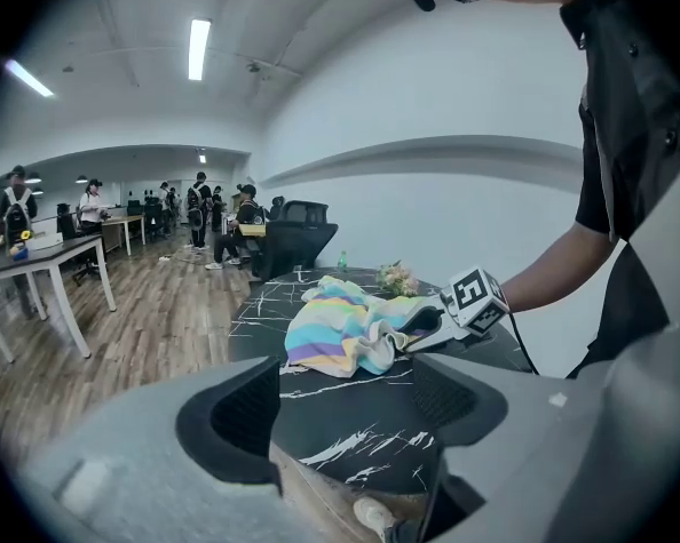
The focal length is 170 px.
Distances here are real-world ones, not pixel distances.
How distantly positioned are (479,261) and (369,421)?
94.3cm

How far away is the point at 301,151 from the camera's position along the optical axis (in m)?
1.766

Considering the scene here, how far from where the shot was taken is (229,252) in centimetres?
245.1

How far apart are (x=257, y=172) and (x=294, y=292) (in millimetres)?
3789

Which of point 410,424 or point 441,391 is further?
point 410,424

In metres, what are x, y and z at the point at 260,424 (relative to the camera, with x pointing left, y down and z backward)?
(0.037, 0.071, -0.060)

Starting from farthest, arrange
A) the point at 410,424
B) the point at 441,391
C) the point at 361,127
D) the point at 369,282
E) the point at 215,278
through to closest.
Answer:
the point at 215,278
the point at 361,127
the point at 369,282
the point at 410,424
the point at 441,391

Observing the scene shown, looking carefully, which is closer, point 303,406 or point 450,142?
point 303,406

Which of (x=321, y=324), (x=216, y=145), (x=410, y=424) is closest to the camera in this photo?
(x=410, y=424)

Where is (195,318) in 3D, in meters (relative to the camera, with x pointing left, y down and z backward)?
(1.290, 0.415, -1.261)

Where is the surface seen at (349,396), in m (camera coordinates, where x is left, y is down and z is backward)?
(-0.013, 0.181, -0.218)

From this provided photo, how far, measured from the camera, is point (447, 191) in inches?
33.59

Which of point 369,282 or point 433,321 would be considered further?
point 369,282

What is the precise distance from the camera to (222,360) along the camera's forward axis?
37.57 inches

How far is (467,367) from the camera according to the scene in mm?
62

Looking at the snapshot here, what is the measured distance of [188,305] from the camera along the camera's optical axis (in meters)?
1.398

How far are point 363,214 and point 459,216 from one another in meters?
0.739

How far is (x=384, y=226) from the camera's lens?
48.30 inches

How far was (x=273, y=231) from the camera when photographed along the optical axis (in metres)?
1.026

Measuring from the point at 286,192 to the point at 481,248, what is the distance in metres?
2.543

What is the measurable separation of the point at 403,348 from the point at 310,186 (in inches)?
80.91

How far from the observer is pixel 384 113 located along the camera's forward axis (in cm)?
92.4

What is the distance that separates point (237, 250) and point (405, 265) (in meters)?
2.619
